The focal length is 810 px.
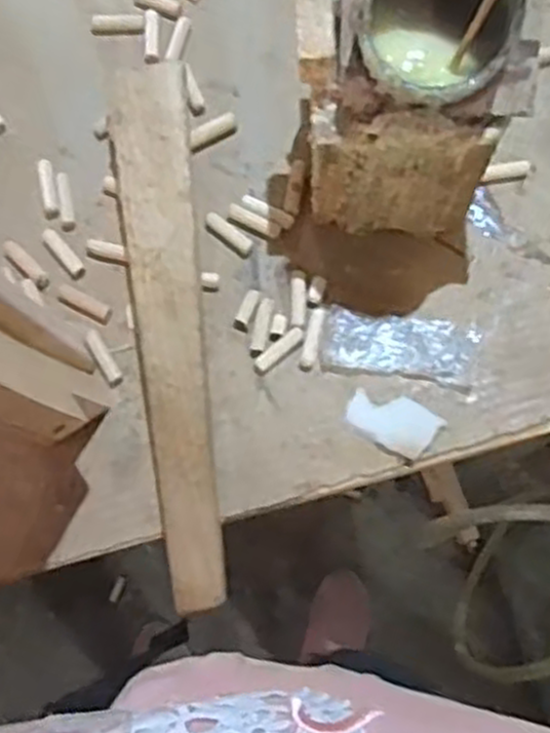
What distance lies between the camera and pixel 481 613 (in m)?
1.28

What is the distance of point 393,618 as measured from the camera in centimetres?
134.2

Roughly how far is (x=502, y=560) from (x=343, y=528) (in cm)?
25.8

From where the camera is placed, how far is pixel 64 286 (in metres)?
0.58

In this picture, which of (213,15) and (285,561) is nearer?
(213,15)

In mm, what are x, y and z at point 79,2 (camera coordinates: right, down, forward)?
(-151, -280, 630)

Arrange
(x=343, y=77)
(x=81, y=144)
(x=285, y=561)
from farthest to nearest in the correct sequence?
(x=285, y=561) > (x=81, y=144) > (x=343, y=77)

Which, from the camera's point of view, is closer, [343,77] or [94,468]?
[343,77]

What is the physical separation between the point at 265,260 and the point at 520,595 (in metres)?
0.89

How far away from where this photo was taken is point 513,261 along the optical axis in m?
0.57

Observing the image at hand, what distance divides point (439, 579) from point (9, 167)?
0.99 m

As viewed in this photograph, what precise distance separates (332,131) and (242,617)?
104.5 cm

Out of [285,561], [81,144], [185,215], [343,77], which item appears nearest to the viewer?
[343,77]

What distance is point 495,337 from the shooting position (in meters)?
0.56

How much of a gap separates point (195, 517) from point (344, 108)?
0.870 ft

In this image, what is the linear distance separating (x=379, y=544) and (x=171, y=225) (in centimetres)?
91.1

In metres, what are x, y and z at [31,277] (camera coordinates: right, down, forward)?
(-0.173, -0.063, 0.577)

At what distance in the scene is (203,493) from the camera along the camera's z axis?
514mm

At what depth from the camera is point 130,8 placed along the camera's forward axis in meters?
0.63

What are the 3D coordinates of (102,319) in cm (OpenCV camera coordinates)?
(-12.2, -3.3, 57.1)

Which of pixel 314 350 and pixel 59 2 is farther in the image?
pixel 59 2

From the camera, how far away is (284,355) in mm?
560

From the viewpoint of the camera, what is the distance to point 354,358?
55.5 centimetres
